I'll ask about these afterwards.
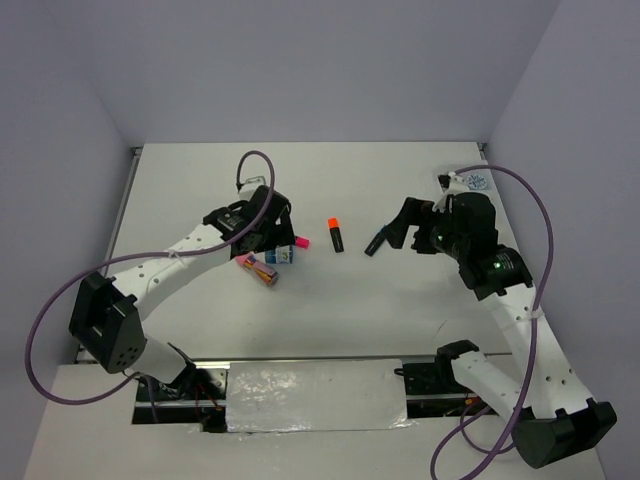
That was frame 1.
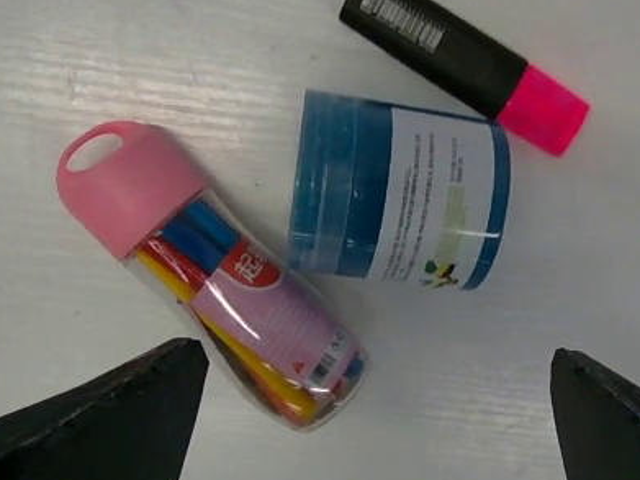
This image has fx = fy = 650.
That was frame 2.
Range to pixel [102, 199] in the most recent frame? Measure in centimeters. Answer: 22.9 cm
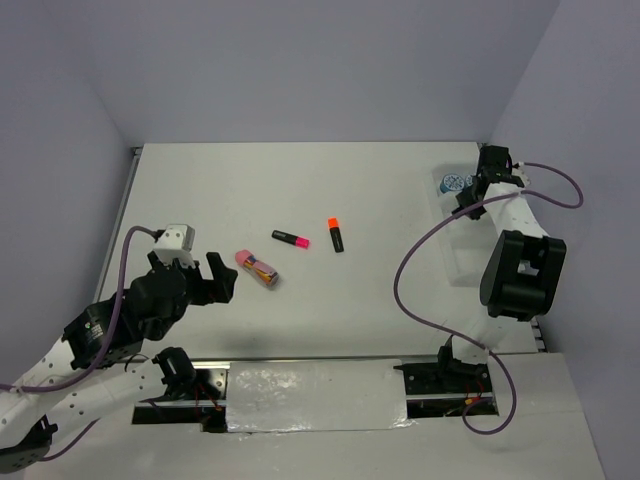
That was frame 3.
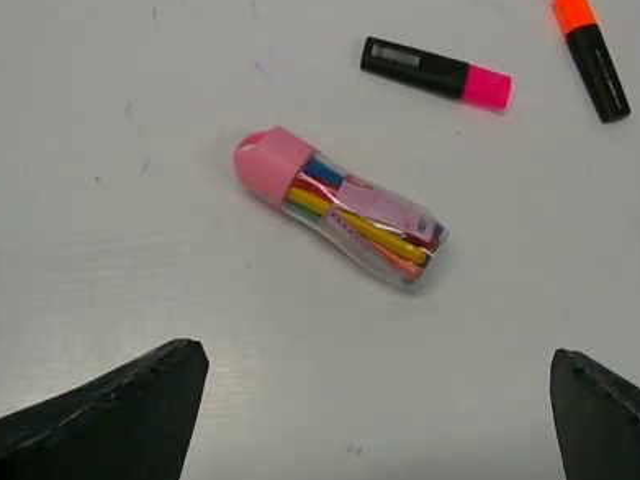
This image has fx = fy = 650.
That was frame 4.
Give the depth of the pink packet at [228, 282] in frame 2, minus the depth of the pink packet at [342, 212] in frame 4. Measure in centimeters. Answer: -13.8 cm
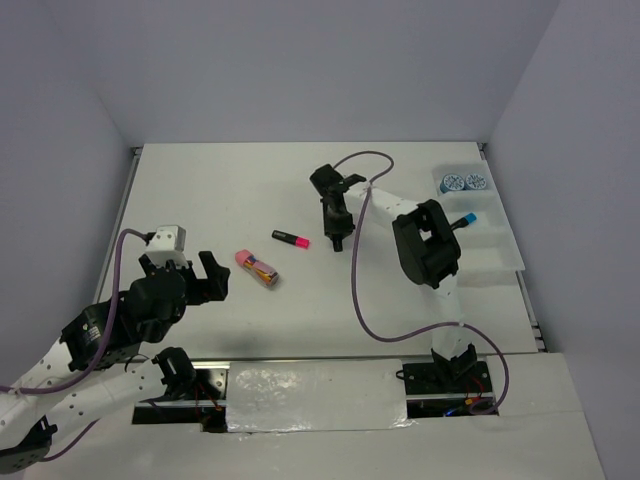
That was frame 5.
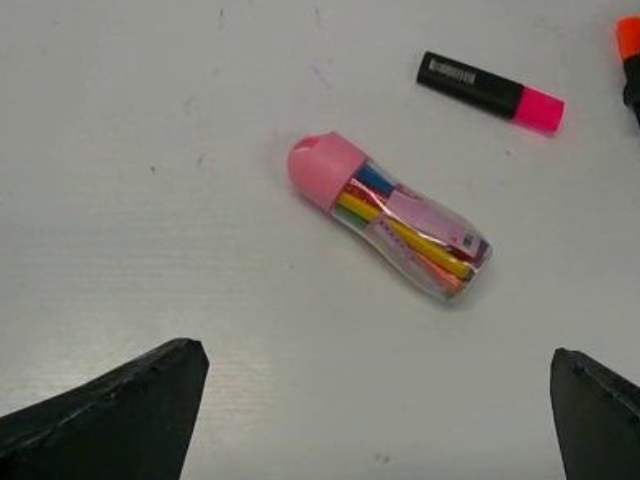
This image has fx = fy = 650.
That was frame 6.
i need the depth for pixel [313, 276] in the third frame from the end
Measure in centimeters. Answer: 39.8 cm
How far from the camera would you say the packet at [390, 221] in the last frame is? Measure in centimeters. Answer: 37.1 cm
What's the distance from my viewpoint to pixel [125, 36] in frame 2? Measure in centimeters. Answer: 25.8 cm
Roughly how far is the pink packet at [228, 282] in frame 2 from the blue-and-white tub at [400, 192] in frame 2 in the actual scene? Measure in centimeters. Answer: 7.1 cm
